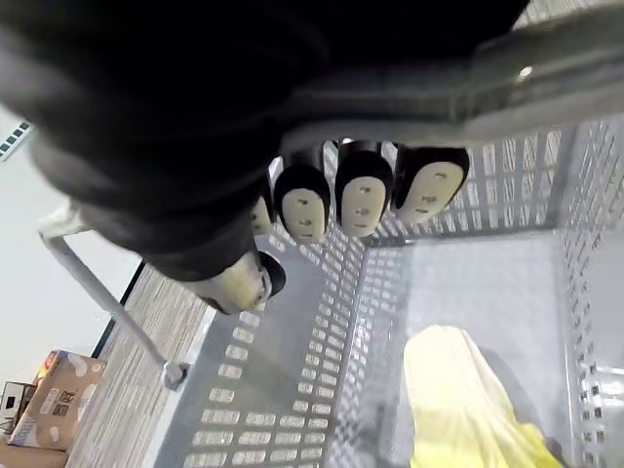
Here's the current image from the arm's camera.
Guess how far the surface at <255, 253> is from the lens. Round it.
That's 9 cm.
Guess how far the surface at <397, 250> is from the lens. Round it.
That's 35 cm.
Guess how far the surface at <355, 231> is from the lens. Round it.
That's 11 cm.
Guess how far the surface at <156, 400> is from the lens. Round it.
That's 103 cm.
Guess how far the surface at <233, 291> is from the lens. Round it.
That's 9 cm.
